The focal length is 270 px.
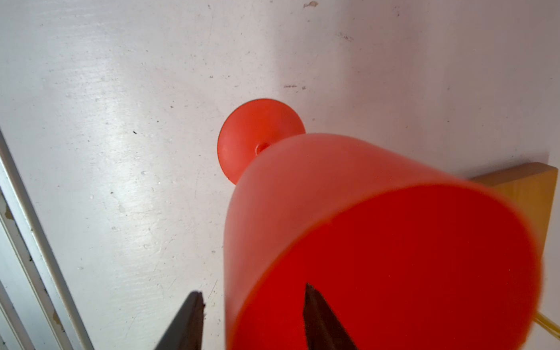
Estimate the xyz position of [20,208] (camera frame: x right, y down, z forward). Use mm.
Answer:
(-202, 24, 190)

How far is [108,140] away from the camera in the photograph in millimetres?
189

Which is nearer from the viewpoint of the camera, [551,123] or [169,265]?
[169,265]

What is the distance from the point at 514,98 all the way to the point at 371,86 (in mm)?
146

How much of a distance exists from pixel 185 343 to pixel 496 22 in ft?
1.014

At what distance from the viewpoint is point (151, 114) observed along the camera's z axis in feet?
0.627

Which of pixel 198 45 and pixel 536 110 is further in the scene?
pixel 536 110

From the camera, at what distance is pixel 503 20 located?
0.780 ft

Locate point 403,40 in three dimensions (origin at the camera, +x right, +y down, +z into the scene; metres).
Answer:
(0.099, -0.103, 0.222)

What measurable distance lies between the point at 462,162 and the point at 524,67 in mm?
92

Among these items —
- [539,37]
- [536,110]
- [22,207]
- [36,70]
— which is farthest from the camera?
[536,110]

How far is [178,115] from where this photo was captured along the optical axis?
196 mm

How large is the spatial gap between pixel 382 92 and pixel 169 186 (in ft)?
0.636

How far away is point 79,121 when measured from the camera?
0.589 ft

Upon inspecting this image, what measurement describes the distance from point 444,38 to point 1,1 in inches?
12.73

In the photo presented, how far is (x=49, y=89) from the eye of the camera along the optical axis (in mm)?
168

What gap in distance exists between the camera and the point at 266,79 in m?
0.204

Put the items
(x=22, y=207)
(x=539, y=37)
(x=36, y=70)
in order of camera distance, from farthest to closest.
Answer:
(x=539, y=37) → (x=22, y=207) → (x=36, y=70)

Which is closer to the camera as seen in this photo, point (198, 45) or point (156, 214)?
point (198, 45)

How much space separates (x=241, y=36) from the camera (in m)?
0.188

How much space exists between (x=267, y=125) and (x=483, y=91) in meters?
0.200

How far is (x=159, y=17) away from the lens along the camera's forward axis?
0.558ft

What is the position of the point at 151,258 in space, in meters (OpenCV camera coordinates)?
(-0.116, 0.069, 0.232)
